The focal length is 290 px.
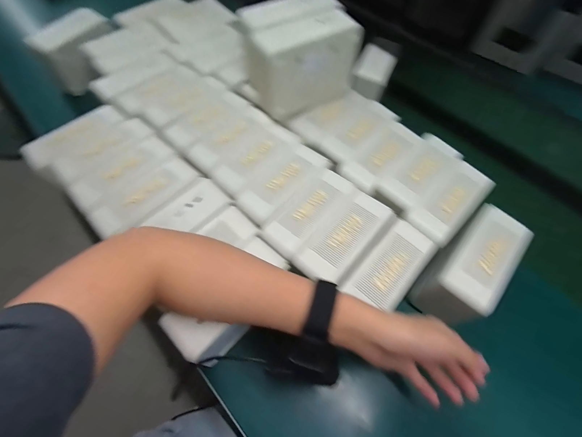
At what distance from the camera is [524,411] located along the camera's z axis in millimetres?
472

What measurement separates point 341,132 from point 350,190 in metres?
0.104

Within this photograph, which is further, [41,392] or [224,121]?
[224,121]

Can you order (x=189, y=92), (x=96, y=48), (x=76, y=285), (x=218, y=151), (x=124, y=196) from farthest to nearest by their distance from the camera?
(x=96, y=48) > (x=189, y=92) > (x=218, y=151) > (x=124, y=196) > (x=76, y=285)

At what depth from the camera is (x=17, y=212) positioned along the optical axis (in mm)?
1311

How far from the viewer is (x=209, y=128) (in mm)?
424

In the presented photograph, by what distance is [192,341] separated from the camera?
286 millimetres

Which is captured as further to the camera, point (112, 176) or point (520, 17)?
point (520, 17)

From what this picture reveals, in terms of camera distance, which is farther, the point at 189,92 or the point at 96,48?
the point at 96,48

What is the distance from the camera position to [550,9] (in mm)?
591

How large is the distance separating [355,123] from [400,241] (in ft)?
0.649

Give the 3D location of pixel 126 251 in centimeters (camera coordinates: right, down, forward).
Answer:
(-14.8, 3.0, 26.2)

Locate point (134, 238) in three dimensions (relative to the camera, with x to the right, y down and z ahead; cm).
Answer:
(-14.6, 1.8, 27.1)

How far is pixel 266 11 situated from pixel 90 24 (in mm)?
392

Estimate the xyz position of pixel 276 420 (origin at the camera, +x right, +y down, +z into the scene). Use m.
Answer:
(-0.020, 0.269, 0.389)

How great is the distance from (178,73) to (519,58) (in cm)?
74.2

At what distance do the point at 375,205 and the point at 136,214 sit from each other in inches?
11.74

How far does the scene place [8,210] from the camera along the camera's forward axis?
1.276m

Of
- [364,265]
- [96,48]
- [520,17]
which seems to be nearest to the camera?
[364,265]

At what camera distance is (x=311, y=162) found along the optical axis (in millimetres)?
401

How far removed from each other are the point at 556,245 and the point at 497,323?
0.179 meters

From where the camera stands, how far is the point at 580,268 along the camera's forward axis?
0.501 metres

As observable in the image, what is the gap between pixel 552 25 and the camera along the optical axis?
60.4cm
